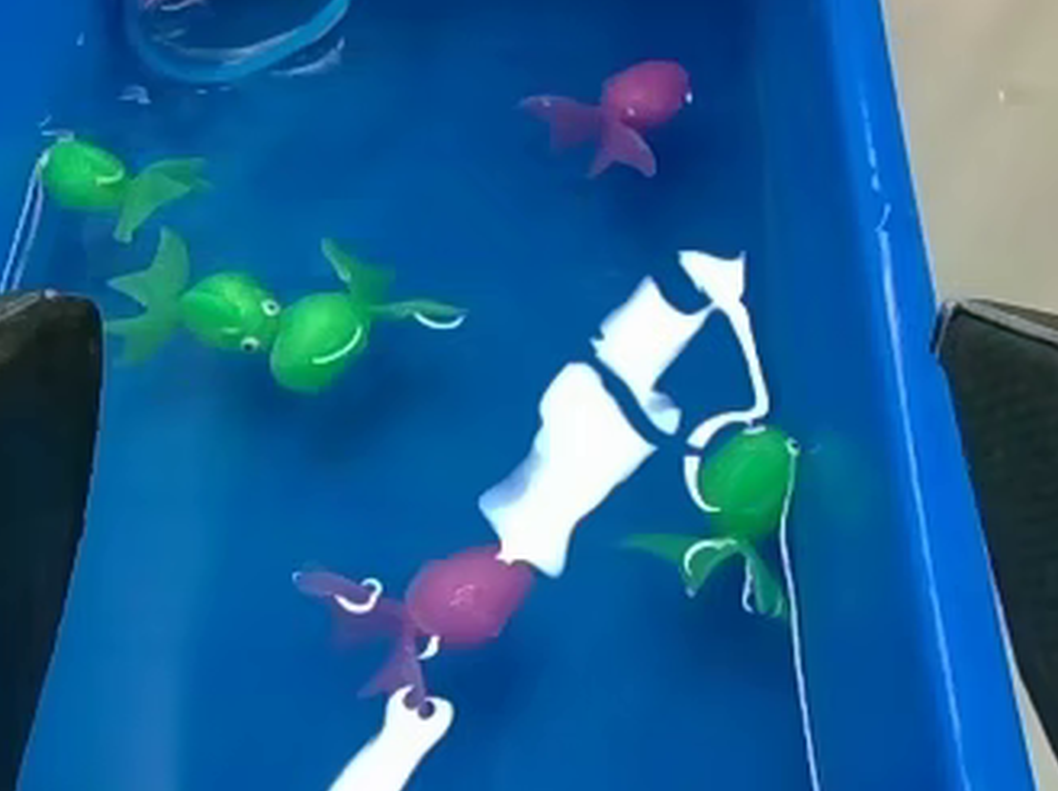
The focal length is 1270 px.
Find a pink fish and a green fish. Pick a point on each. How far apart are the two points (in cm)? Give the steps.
Pink fish: at (651, 91), depth ~ 28.7 cm
Green fish: at (85, 178), depth ~ 27.9 cm
Difference in the image plane ~ 12.8 cm
Depth difference = 28.7 - 27.9 = 0.8 cm
Straight-line distance = sqrt(difference in the image plane**2 + depth difference**2) = sqrt(12.8**2 + 0.8**2) = 12.8 cm
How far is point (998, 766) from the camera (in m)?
0.151
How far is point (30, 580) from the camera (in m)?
0.079
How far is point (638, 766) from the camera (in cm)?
20.9
